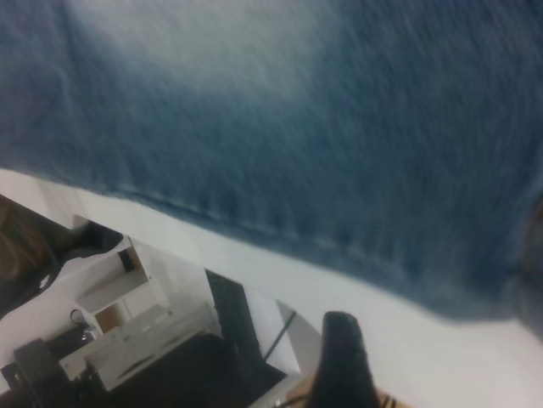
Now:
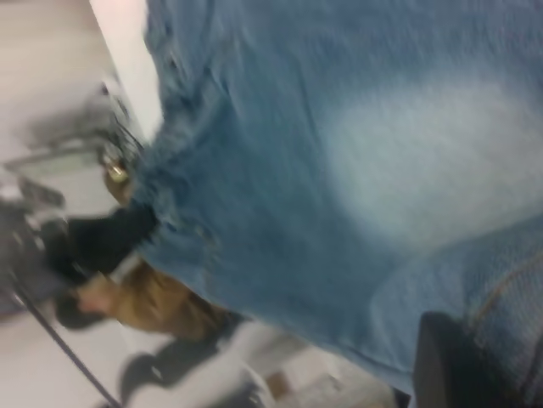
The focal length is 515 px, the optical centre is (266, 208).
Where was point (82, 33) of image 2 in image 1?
out of view
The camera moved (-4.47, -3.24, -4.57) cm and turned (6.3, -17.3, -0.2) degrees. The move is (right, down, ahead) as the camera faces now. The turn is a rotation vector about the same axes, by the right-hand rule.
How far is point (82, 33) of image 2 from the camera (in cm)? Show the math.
In image 1: out of view, so can't triangulate
Depth ≈ 90.2 cm
